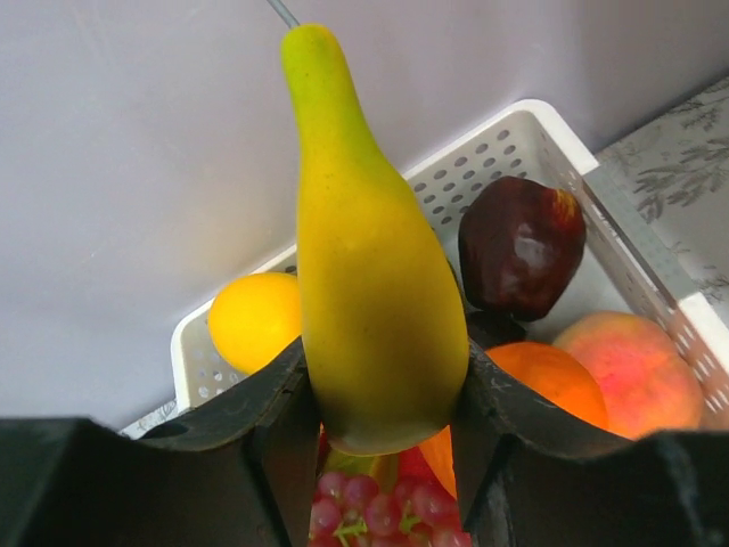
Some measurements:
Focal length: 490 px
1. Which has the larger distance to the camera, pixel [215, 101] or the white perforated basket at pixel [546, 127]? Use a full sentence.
Between pixel [215, 101] and the white perforated basket at pixel [546, 127], the more distant from the lens is the white perforated basket at pixel [546, 127].
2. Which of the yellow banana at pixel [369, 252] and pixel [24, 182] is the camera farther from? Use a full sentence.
As for the yellow banana at pixel [369, 252] and pixel [24, 182], the farther away is pixel [24, 182].
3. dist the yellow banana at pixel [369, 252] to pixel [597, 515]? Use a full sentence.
The real-world distance between the yellow banana at pixel [369, 252] and pixel [597, 515] is approximately 5.4 cm.
